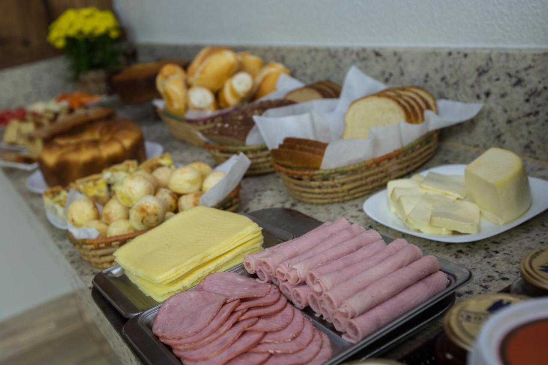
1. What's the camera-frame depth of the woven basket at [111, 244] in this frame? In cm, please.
about 102.5 cm
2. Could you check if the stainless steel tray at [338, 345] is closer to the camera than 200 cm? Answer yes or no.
yes
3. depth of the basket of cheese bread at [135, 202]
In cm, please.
about 108.2 cm
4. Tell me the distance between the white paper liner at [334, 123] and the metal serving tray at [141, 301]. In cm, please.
about 48.6 cm
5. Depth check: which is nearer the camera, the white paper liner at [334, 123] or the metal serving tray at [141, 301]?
the metal serving tray
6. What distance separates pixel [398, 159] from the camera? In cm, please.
about 109.6 cm
